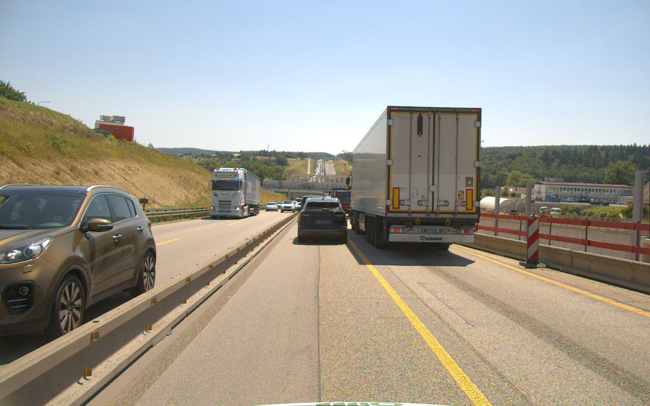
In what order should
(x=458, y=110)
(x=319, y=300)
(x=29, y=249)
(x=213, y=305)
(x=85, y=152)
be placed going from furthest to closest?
(x=85, y=152)
(x=458, y=110)
(x=319, y=300)
(x=213, y=305)
(x=29, y=249)

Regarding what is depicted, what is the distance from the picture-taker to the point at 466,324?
22.3 feet

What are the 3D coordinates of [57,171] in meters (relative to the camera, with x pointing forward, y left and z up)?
(36.18, 18.07, 1.78)

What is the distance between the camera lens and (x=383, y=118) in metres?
16.0

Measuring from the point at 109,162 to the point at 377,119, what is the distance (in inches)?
1652

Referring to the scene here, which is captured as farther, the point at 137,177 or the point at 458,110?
the point at 137,177

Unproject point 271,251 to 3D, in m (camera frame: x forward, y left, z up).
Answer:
(16.04, 1.72, -1.46)

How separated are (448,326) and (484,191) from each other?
27.9 ft

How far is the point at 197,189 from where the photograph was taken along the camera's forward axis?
79.5 metres

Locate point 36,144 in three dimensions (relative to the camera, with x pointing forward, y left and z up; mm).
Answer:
(38865, 20868, 3741)

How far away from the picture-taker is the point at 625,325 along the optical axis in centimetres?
693

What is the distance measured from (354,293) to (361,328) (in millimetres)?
2394

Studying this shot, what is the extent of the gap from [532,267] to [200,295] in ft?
27.7

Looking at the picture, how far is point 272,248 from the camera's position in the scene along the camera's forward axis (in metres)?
17.1

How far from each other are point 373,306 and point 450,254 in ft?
28.2

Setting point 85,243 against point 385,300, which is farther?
point 385,300

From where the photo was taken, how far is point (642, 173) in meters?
19.1

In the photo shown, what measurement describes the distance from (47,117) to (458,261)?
6656 centimetres

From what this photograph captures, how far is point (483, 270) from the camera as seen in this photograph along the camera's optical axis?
1221 cm

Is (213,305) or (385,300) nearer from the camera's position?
(213,305)

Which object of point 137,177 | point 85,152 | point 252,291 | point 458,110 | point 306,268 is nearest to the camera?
point 252,291

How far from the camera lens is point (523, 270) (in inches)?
490

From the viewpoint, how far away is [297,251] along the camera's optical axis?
15943mm
